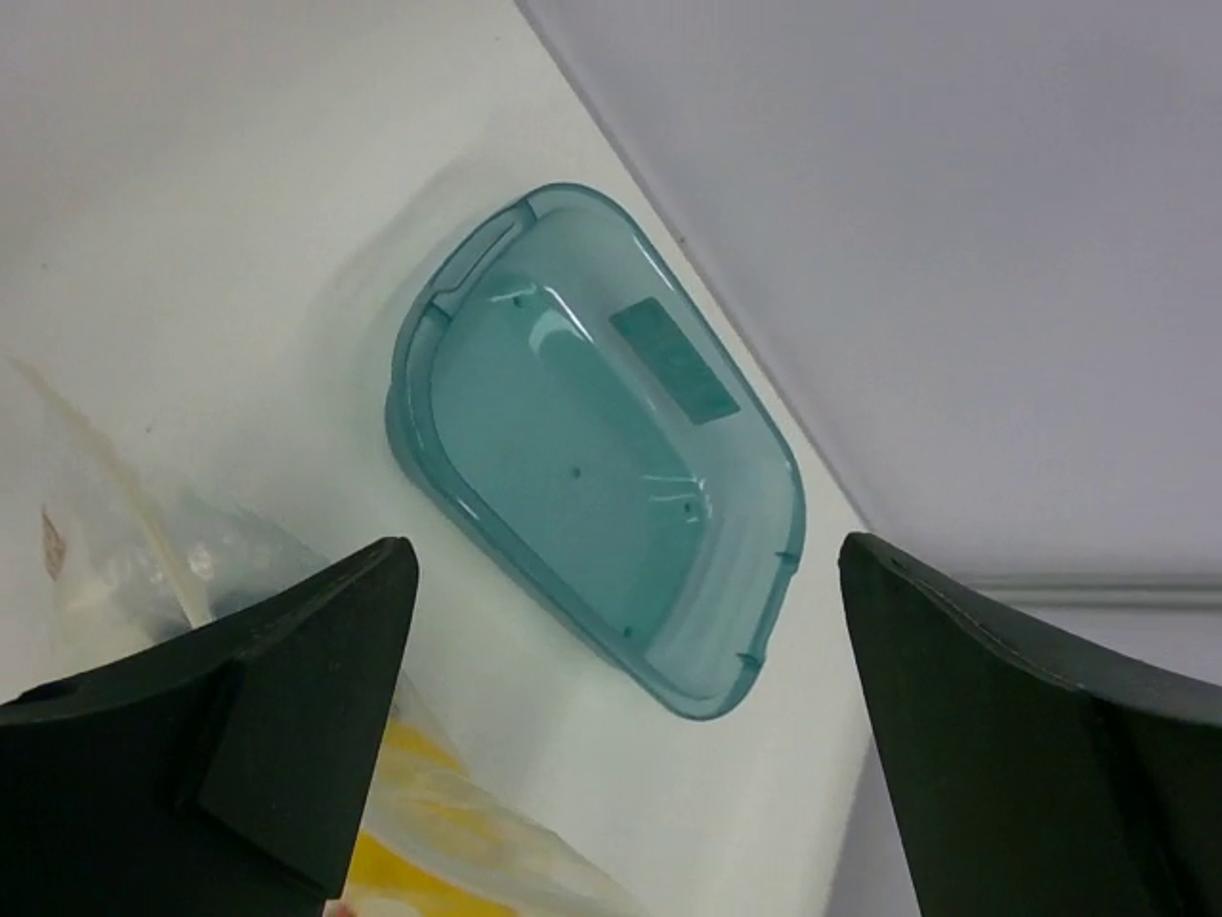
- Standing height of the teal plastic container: 8.2 centimeters.
